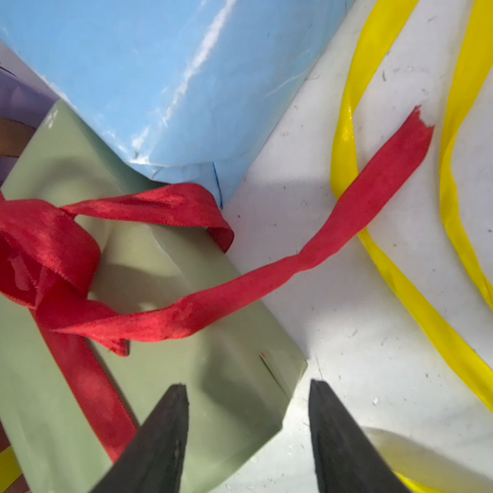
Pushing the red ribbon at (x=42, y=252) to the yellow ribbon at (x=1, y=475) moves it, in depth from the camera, farther
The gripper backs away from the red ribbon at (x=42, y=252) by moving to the right.
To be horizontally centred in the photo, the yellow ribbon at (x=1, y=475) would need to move right.
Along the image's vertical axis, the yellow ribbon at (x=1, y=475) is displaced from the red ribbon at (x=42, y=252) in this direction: down.
